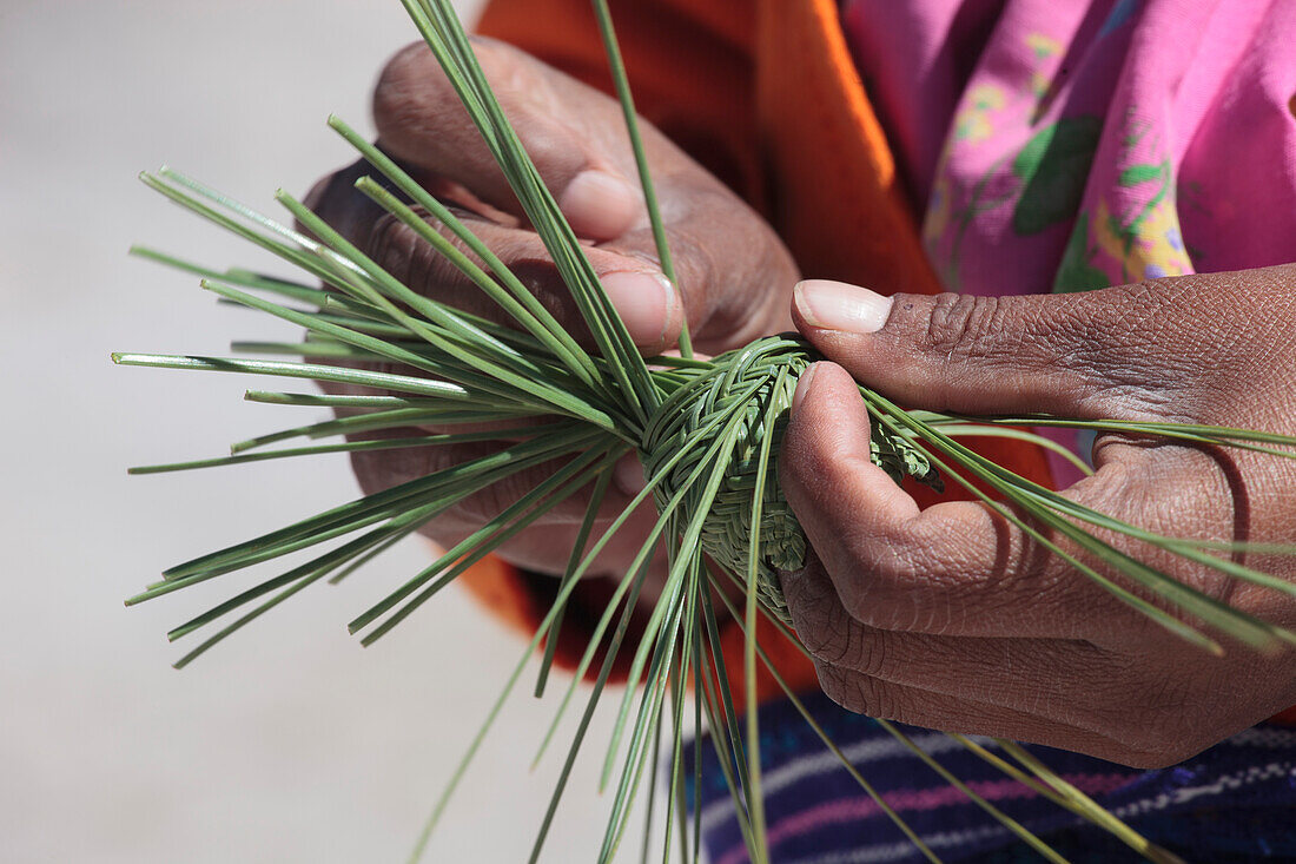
Looking at this photo, is the woven coil near (736, 489) or the spot at pixel (830, 244) farther from where the picture was taken? -> the spot at pixel (830, 244)
How far away does the spot at pixel (1049, 597) sit from the point where this was shot in millimetres? Roughly is fine. -> about 234 millimetres
Between the woven coil near (736, 489) and the spot at pixel (1049, 597), what's the distance in millimetres? Roughly is fine. -> about 57 millimetres
How much distance separates the camera from the spot at pixel (905, 99) in millimetres? Roughly is fine. -> about 349 millimetres
What's the straight distance from the spot at pixel (1194, 39) over to the spot at pixel (905, 99) in millimetres? Roughly is fine. -> about 70 millimetres
Checking: how far is the spot at pixel (1194, 39) from my camera right now in millimetres? Roughly is fine. -> about 304 millimetres
